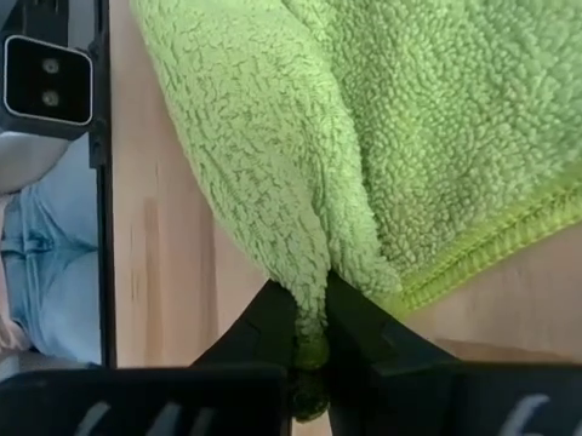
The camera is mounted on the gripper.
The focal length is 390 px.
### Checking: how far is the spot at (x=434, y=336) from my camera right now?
Roughly 102 mm

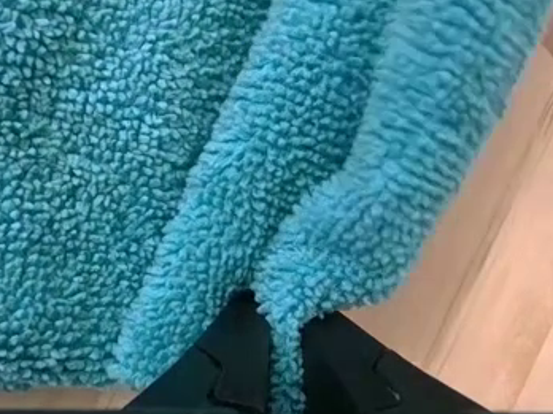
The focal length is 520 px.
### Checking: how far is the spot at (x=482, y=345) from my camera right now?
Roughly 133 mm

